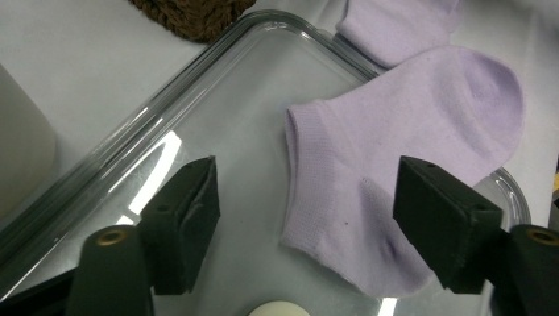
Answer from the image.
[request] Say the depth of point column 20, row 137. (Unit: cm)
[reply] 8.7
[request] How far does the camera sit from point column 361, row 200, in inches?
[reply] 5.3
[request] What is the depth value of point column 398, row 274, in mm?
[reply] 132
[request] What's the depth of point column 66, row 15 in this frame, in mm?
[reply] 134
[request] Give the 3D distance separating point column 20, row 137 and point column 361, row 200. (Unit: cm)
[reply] 13.1
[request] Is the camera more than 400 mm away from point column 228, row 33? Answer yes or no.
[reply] no
